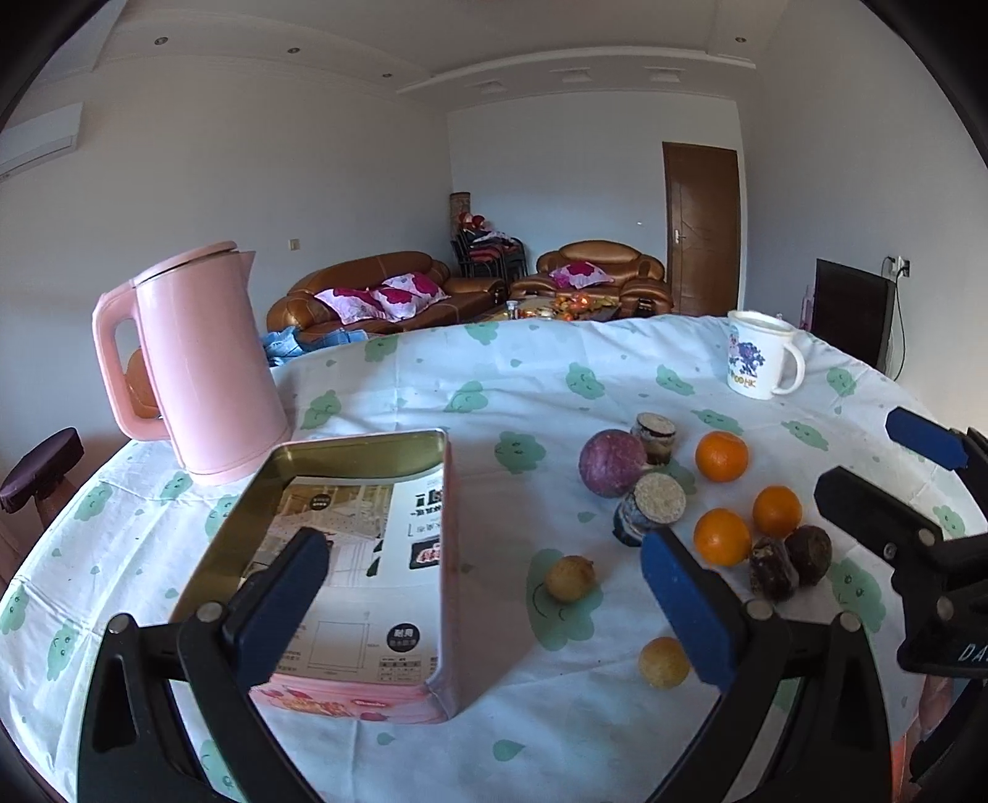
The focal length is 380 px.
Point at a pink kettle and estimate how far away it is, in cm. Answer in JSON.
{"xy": [214, 388], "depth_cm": 29.1}
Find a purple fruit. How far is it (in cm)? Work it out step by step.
Location: (612, 458)
Endpoints: (591, 490), (631, 434)
Size in pixels = sqrt((631 - 591)^2 + (490 - 434)^2) = 69 px
True size ≈ 4.8 cm
Distance from the camera = focal length * true size / size in pixels = 380 * 4.8 / 69 = 26.4 cm
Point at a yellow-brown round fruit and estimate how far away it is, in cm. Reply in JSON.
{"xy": [664, 664], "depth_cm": 12.9}
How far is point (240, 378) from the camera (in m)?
0.31
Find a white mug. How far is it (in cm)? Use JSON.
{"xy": [759, 341], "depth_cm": 35.1}
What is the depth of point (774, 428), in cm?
31.9
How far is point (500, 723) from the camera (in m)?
0.13
